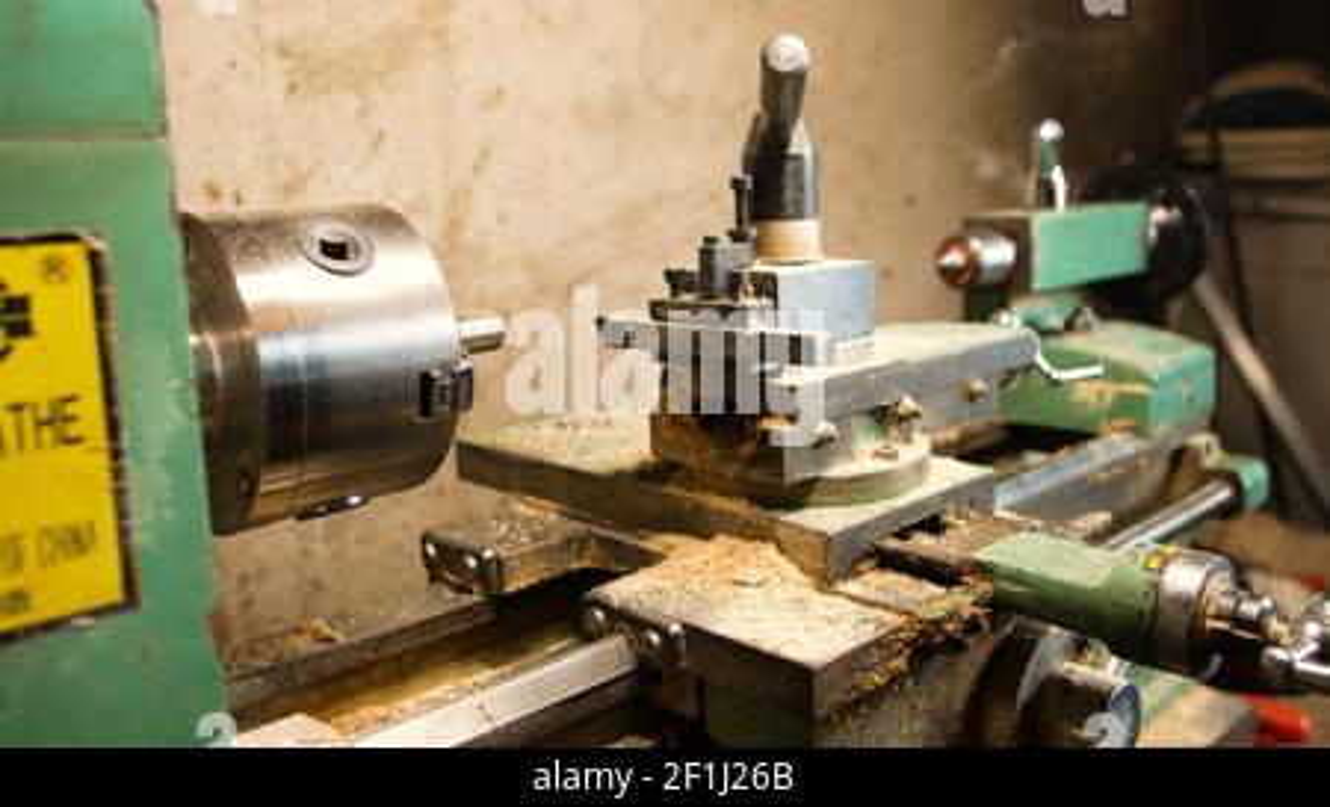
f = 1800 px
<question>Does a 1.7 cm opening suffice to grasp the black machine part at (784, 137) across its width? True or false?</question>
<answer>False</answer>
<question>What's the end-to-end length of the black machine part at (784, 137)?</question>
<answer>8.5 cm</answer>
<question>From this vantage point, how far off is the black machine part at (784, 137)?</question>
<answer>81.9 cm</answer>
